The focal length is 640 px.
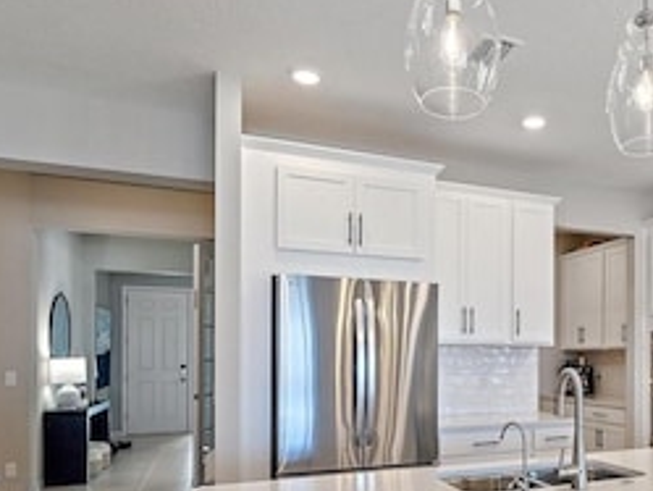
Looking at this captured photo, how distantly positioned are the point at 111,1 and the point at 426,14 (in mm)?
1610

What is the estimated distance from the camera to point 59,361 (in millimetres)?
7170

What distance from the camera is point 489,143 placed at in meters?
4.28

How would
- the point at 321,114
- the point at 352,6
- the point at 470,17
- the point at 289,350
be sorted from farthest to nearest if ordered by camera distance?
1. the point at 321,114
2. the point at 289,350
3. the point at 352,6
4. the point at 470,17

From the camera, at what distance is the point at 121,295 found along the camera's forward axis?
10402 millimetres

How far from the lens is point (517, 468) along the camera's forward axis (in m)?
2.22

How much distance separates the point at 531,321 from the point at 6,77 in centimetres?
316

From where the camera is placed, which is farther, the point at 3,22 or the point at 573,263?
the point at 573,263

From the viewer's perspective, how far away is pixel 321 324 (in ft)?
11.3

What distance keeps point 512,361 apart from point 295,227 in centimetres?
186

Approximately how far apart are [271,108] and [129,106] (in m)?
0.74

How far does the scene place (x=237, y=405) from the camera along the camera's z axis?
3.40 metres

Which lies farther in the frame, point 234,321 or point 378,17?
point 234,321

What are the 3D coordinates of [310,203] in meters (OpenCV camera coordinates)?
(-0.04, -0.20, 3.67)

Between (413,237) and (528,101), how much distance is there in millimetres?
989

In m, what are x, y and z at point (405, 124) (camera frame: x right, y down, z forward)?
(0.53, -0.71, 4.11)

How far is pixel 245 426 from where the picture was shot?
3365 millimetres

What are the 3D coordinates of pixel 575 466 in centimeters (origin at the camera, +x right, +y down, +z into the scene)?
(82, 73, 193)

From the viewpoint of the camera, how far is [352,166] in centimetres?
377

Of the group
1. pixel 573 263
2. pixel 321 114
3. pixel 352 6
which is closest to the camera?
pixel 352 6

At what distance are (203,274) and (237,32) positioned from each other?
2.22 m

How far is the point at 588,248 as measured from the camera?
5493 millimetres
